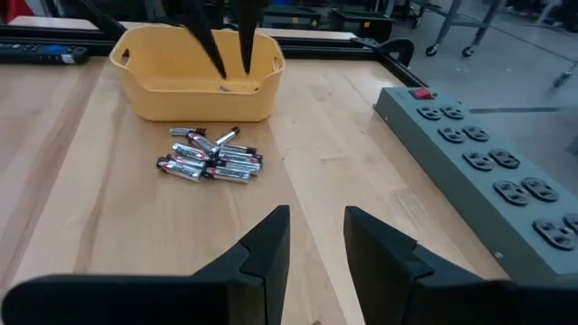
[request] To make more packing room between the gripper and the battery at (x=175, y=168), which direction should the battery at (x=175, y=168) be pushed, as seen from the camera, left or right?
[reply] Left.
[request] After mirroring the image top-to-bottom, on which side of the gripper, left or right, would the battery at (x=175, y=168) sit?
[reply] Left.
